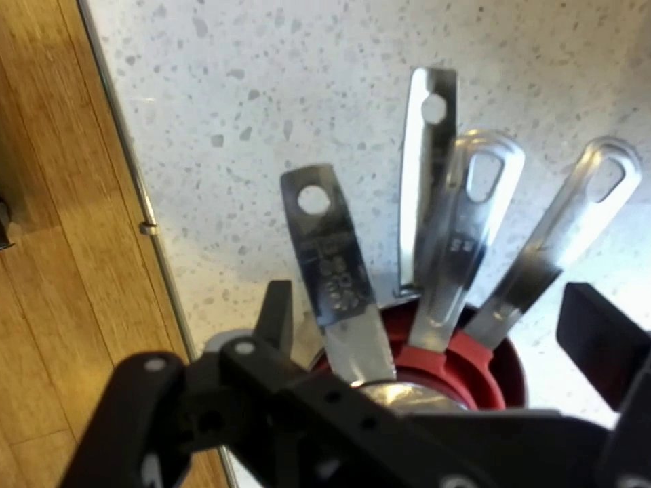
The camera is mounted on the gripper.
the dark-engraved spoon handle at x=338, y=270 camera distance (mm) = 158
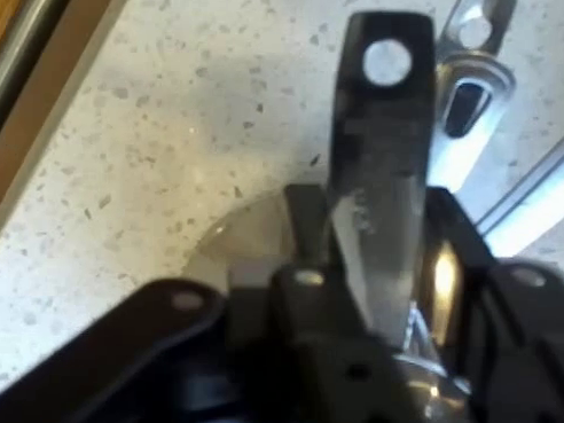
the silver measuring spoon at x=386, y=119 camera distance (mm) = 161
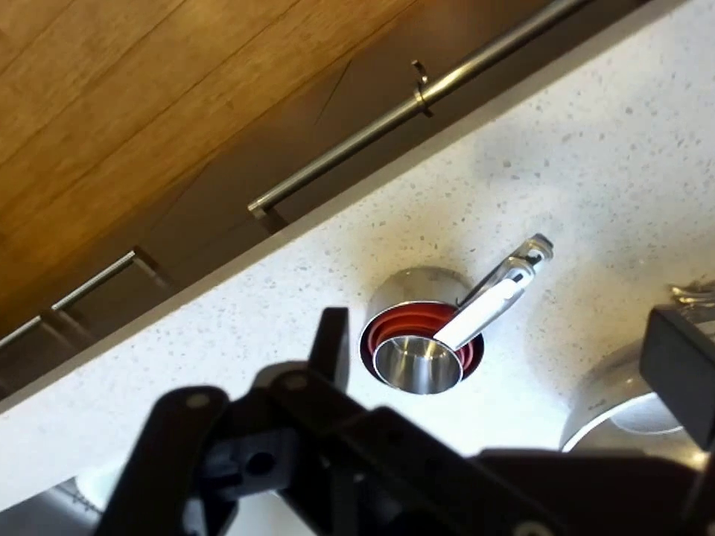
the measuring cup at x=410, y=287 camera distance (mm) = 370
